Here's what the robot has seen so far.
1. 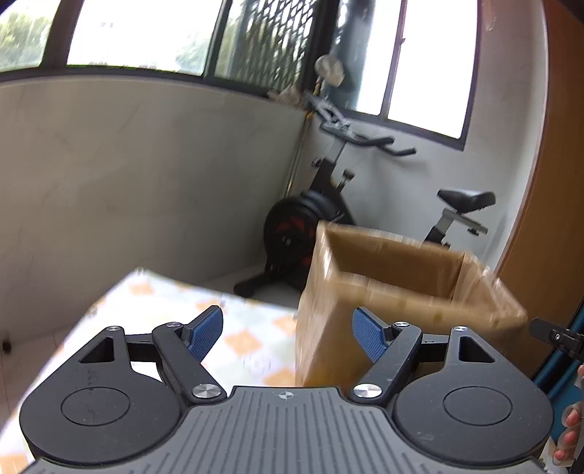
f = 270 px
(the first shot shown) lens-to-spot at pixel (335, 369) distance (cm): 29
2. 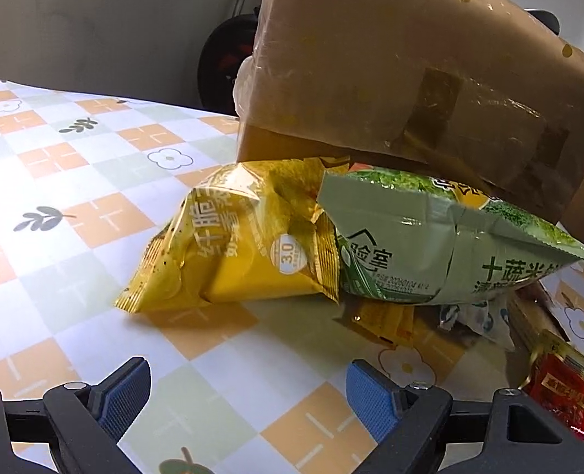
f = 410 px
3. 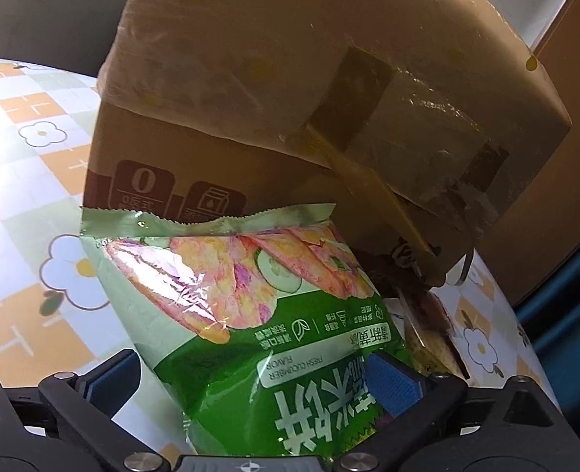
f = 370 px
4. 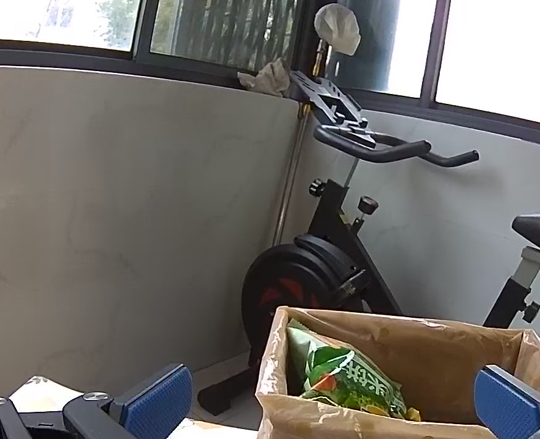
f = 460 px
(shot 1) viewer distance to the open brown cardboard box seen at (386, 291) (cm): 26
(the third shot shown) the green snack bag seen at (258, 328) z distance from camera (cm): 12
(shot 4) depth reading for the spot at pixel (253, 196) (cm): 158
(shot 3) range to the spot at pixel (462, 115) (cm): 19
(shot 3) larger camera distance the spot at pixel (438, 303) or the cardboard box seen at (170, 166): spot at pixel (438, 303)
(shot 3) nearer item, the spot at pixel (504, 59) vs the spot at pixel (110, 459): spot at pixel (110, 459)
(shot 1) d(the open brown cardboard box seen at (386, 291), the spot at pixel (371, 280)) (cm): 21
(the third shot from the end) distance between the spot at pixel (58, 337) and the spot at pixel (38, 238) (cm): 9
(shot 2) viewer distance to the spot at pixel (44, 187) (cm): 31
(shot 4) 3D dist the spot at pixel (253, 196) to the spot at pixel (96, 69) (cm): 67
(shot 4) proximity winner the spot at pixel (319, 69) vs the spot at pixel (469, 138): spot at pixel (469, 138)
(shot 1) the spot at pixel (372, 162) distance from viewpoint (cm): 135
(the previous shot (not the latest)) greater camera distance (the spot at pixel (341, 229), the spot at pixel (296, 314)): spot at pixel (341, 229)
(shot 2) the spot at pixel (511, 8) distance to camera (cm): 23
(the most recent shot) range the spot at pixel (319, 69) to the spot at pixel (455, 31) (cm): 52
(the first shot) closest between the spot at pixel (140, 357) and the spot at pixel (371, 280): spot at pixel (140, 357)
